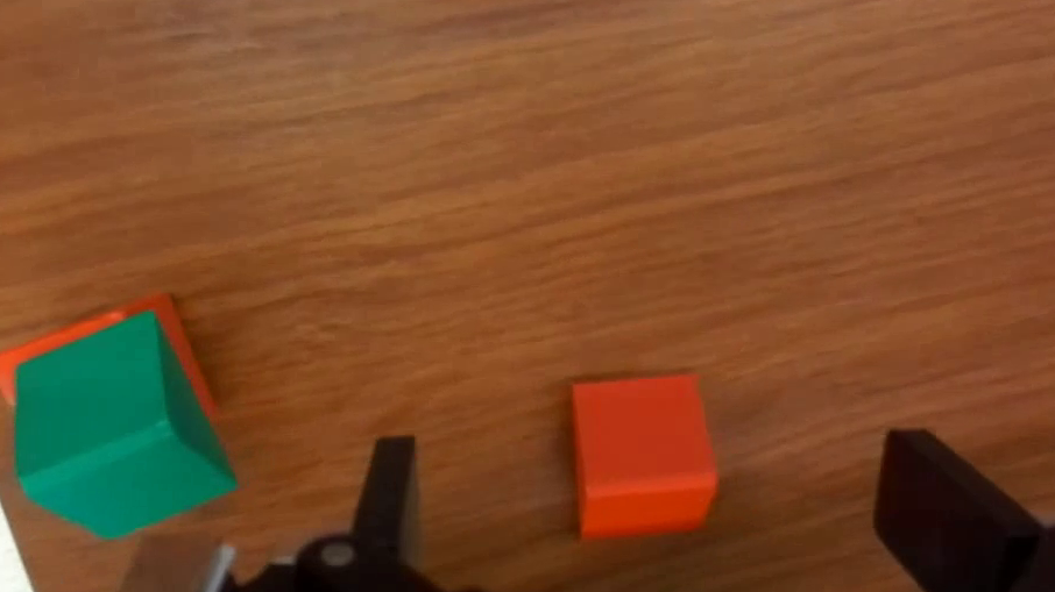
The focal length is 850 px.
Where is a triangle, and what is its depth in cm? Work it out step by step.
Location: (644, 439)
Edges: (638, 378), (651, 533)
Span in the image = √((651 − 638)² + (533 − 378)²) = 156 px
Real span ≈ 3.8 cm
Depth = focal length × real span ÷ span in the image = 850 × 3.8 ÷ 156 = 20.7 cm
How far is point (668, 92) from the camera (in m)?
0.184
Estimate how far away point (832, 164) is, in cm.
18.8
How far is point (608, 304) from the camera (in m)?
0.194
